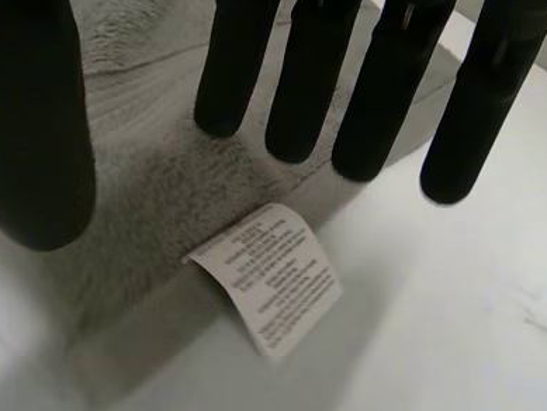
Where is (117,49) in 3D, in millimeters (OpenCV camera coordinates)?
(-63, -62, 223)

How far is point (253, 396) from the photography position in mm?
150

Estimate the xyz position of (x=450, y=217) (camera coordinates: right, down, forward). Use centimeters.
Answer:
(8.1, 0.6, 25.9)

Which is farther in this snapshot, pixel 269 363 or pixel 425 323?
pixel 425 323

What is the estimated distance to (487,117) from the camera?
0.415 feet

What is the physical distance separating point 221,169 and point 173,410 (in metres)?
0.10

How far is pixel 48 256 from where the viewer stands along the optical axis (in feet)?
0.50

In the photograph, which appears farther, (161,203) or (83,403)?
(161,203)

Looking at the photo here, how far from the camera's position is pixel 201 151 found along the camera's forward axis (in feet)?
0.68

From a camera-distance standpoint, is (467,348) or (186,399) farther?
(467,348)

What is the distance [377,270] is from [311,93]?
0.287ft

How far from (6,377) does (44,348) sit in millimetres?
12

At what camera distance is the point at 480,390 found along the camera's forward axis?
19.0cm

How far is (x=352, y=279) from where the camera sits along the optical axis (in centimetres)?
20.1

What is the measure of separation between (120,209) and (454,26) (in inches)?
16.99

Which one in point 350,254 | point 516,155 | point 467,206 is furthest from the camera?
point 516,155

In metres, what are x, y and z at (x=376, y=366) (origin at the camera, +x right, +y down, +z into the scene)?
(0.033, 0.052, 0.177)

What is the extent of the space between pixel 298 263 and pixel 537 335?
0.362 feet

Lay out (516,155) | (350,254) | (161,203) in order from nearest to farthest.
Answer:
(161,203), (350,254), (516,155)

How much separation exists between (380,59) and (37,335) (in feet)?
0.35

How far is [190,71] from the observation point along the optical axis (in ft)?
0.77

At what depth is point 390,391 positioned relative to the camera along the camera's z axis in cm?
17.2

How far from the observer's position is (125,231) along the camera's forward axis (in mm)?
170
